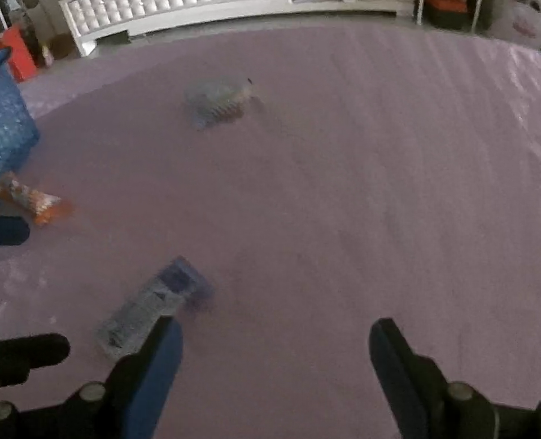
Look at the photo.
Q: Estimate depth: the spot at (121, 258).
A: I'd say 24.3 centimeters.
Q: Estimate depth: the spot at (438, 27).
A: I'd say 129.3 centimeters.
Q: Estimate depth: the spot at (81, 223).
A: I'd say 26.9 centimeters.
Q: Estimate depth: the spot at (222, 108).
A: I'd say 31.4 centimeters.
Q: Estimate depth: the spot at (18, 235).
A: I'd say 15.6 centimeters.
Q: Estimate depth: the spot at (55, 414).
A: I'd say 6.4 centimeters.
